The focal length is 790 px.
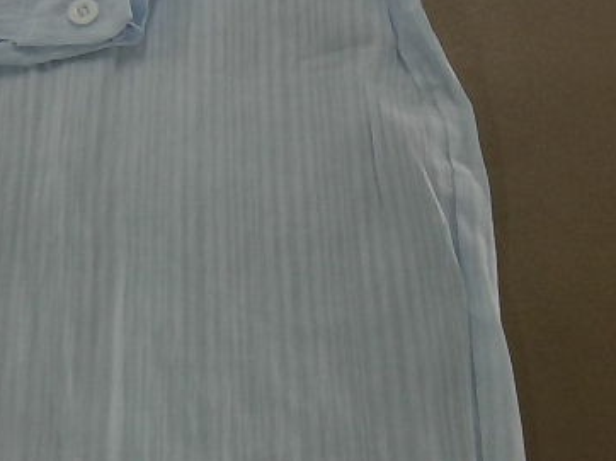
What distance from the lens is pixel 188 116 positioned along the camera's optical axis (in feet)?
0.983

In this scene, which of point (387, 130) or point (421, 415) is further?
point (387, 130)

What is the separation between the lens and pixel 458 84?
0.970 feet

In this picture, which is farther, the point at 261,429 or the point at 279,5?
the point at 279,5

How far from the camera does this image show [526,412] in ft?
0.855

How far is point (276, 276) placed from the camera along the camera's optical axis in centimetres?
27.8

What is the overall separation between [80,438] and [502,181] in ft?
0.565

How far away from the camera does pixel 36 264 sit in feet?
0.926

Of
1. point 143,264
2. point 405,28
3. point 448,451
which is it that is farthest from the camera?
point 405,28

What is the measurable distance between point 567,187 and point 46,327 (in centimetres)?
19.2

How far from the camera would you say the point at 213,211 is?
0.941 feet

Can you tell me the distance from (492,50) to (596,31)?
0.040m

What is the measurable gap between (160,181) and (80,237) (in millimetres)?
36

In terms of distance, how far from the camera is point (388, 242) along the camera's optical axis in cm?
28.1

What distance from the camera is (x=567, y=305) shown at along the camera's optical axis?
0.272 m

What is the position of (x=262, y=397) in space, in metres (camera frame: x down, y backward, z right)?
(0.056, -0.264, -0.015)

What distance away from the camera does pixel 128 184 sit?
292 millimetres

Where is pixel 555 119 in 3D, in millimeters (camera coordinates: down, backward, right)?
(-41, -296, 91)

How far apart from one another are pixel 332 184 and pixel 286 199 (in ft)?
0.058

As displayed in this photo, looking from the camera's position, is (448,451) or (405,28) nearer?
(448,451)

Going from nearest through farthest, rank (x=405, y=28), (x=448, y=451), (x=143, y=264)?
(x=448, y=451), (x=143, y=264), (x=405, y=28)

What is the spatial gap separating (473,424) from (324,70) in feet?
0.461

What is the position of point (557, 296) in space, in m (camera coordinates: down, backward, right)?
(0.022, -0.273, 0.084)
